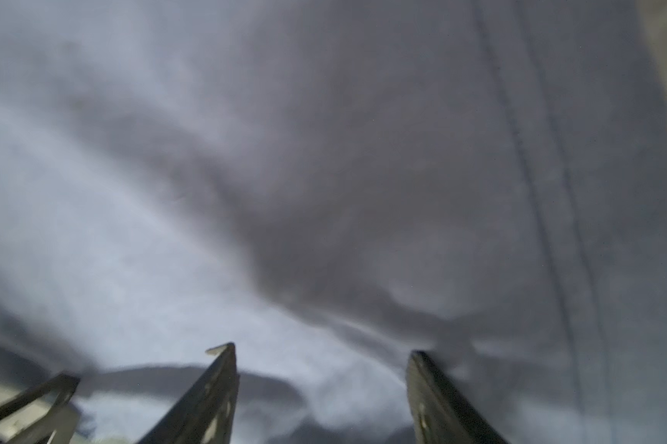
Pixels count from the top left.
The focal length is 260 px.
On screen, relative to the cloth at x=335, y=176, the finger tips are lower.
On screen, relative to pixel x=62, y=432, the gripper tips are higher.
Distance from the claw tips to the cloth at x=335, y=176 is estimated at 63 millimeters.
